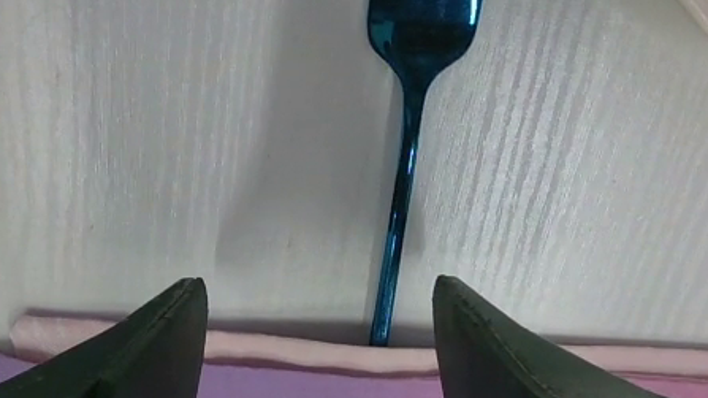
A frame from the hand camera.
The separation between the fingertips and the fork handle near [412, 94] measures 2 inches.
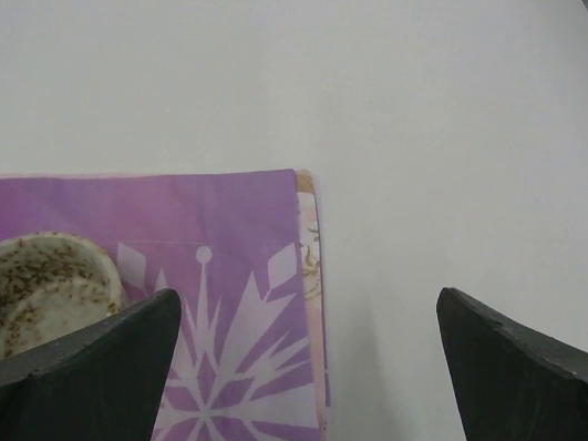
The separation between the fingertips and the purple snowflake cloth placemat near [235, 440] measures 3 inches.
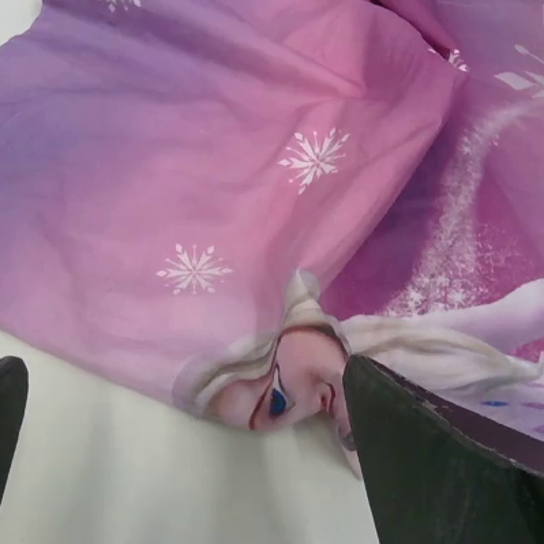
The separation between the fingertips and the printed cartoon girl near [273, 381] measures 3 inches.
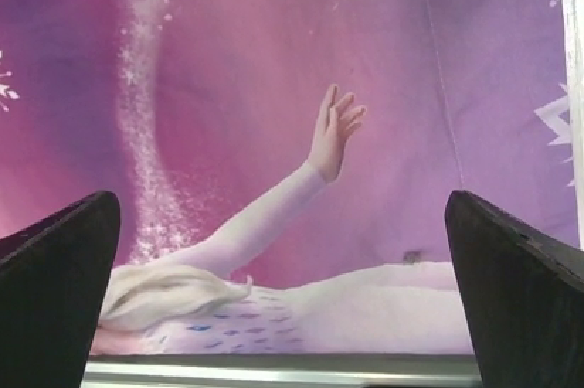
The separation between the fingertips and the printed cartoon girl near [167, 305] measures 8 inches.
